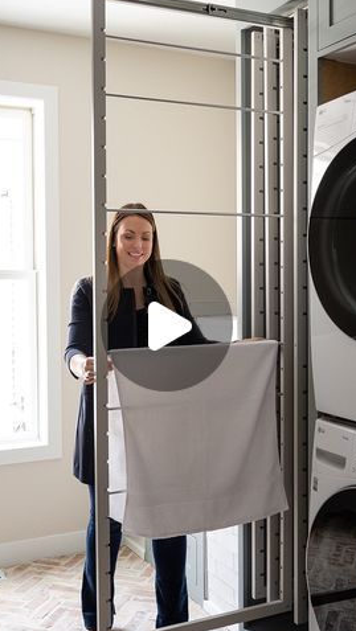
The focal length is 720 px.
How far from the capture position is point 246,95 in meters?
2.52

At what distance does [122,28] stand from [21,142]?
717 millimetres

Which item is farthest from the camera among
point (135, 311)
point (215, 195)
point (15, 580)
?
point (215, 195)

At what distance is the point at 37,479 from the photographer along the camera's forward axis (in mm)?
3502

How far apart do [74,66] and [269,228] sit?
1.61 m

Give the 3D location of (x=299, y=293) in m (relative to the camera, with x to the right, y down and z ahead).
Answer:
(0.39, -0.07, 2.32)

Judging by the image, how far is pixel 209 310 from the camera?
8.42 ft

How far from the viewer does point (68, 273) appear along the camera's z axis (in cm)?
353

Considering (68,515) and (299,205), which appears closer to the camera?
(299,205)

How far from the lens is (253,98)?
2450mm

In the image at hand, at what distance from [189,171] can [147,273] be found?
58.8 inches

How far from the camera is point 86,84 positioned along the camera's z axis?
3517 mm

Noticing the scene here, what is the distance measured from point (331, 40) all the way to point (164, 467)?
1.32 m

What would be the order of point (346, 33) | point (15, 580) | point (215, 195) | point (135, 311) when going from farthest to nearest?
1. point (215, 195)
2. point (15, 580)
3. point (135, 311)
4. point (346, 33)

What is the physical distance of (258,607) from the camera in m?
2.32

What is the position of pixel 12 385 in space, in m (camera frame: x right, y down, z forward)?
(-0.82, 0.35, 3.58)

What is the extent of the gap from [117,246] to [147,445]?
0.68 meters

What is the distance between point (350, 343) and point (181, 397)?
0.51 metres

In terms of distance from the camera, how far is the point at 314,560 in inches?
80.7

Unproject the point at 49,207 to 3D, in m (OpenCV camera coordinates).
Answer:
(-0.61, -0.52, 3.45)

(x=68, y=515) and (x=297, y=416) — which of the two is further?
(x=68, y=515)

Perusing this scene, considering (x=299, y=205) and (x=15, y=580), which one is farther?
(x=15, y=580)

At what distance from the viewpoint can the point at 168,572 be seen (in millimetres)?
2521
